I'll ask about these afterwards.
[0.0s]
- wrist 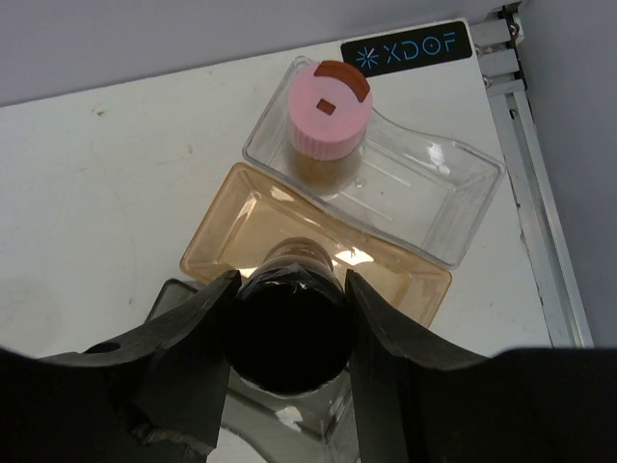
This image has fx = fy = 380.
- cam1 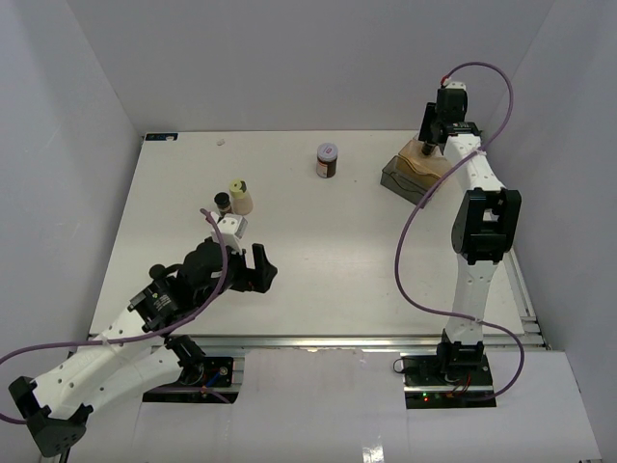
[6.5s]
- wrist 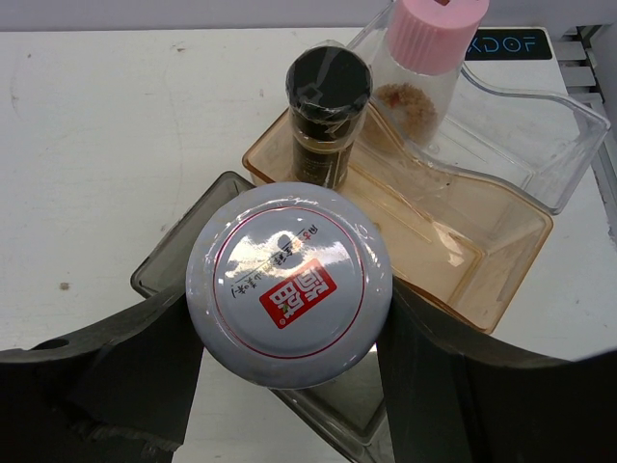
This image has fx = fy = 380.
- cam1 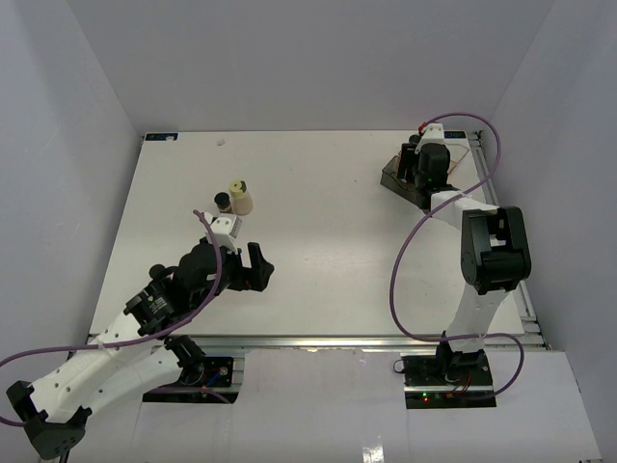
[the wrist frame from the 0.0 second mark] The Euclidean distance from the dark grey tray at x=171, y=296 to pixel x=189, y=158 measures 4.9 in.
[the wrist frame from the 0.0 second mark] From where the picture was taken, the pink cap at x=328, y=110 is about 8.0 in away.
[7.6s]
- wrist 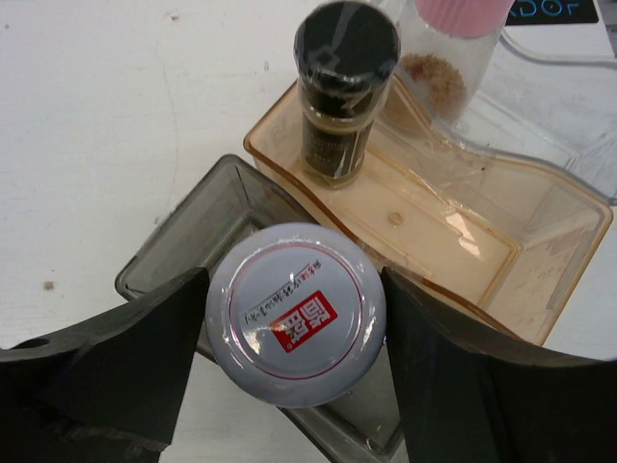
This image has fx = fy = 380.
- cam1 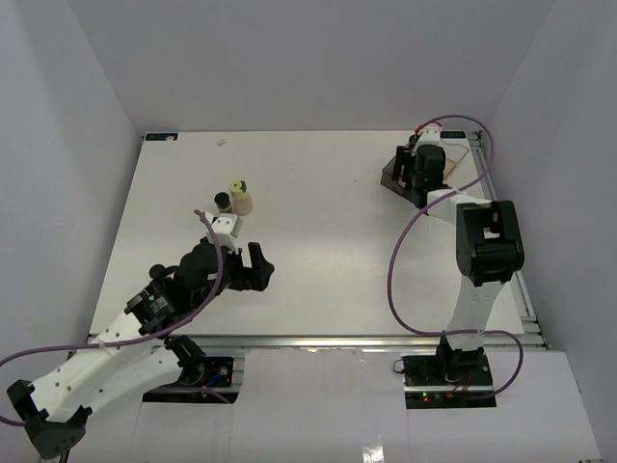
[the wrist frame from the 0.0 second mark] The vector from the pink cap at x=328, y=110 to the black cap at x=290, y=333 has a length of 5.2 in.
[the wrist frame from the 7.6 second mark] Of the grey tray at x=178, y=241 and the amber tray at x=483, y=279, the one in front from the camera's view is the grey tray.
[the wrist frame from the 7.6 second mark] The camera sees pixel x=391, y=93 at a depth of 8.0 in.
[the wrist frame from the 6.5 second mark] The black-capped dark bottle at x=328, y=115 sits 6.9 in from the camera.
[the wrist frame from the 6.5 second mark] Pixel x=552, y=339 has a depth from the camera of 9.8 in.
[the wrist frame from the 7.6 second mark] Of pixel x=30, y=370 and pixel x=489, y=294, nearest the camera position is pixel x=30, y=370.
